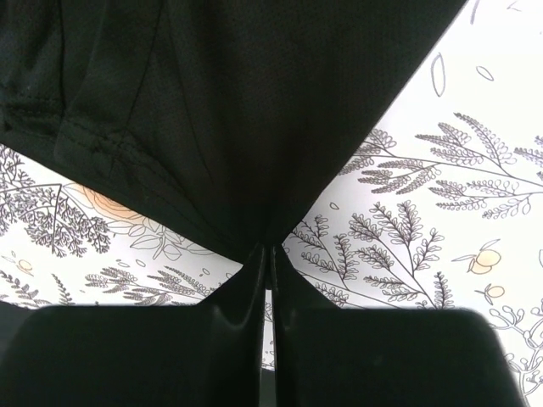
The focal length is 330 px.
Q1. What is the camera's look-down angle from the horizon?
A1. 58 deg.

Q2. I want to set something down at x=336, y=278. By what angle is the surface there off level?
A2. 0 deg.

